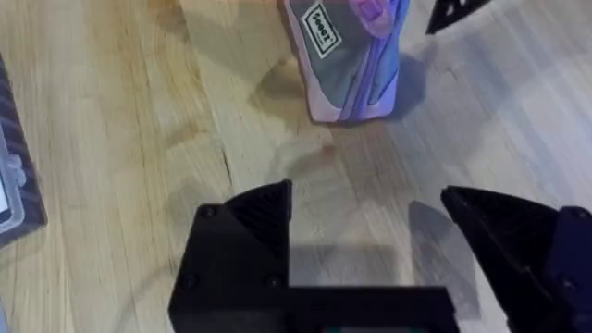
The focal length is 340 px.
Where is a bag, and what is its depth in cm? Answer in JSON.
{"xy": [346, 30], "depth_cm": 22.5}
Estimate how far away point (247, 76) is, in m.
0.303
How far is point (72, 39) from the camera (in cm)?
32.3
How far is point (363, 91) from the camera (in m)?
0.241
